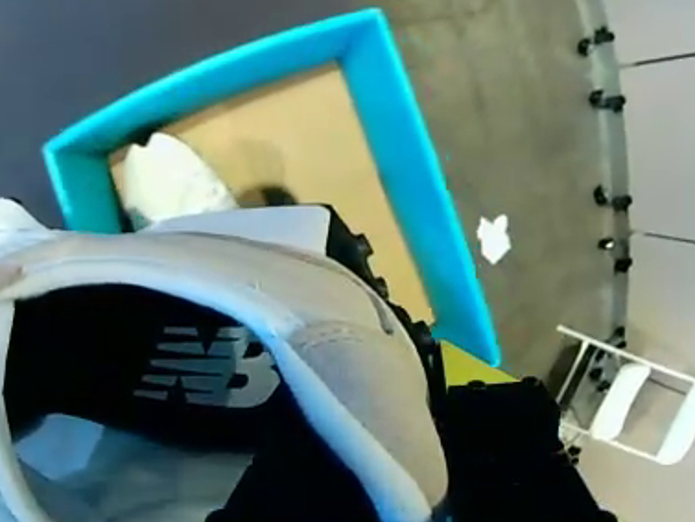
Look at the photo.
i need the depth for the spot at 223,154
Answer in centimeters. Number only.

39.5

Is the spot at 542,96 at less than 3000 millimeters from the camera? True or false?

True.

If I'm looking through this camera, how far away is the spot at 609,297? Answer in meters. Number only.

1.768

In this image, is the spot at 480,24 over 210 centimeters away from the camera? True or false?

False.

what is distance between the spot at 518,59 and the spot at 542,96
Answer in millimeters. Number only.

195

